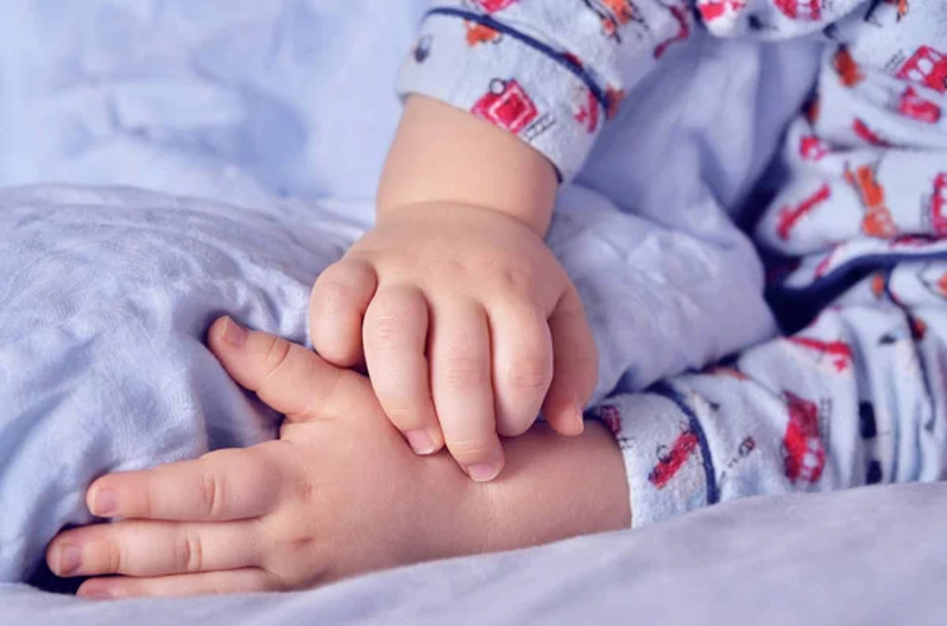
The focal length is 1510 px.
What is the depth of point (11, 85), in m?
0.53
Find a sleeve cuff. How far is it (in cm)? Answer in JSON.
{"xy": [509, 84], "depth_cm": 44.6}
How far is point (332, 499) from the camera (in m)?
0.36
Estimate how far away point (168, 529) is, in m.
0.35
